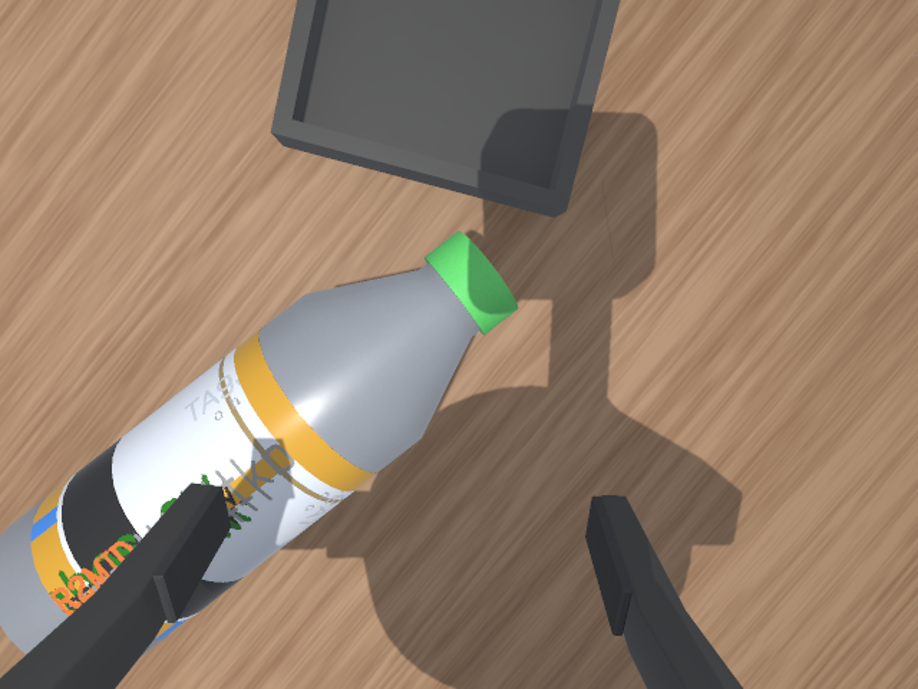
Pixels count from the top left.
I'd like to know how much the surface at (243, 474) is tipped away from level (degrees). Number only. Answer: 2
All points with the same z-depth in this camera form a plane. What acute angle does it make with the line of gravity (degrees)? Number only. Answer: 82
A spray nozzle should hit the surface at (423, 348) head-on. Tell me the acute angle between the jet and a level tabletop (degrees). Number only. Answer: 60
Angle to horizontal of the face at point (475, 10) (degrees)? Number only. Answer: 0
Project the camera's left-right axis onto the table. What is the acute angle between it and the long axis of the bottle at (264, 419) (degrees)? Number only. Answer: 38
